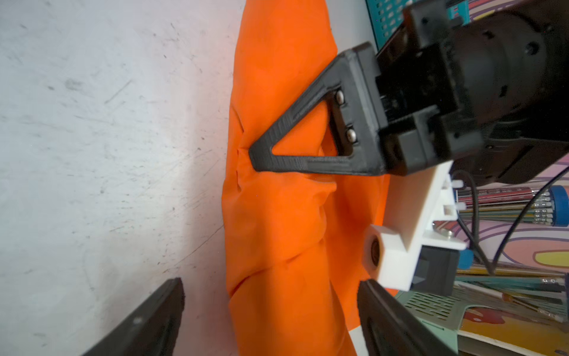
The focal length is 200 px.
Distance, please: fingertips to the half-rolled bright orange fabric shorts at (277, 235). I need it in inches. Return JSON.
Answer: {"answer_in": 1.2}
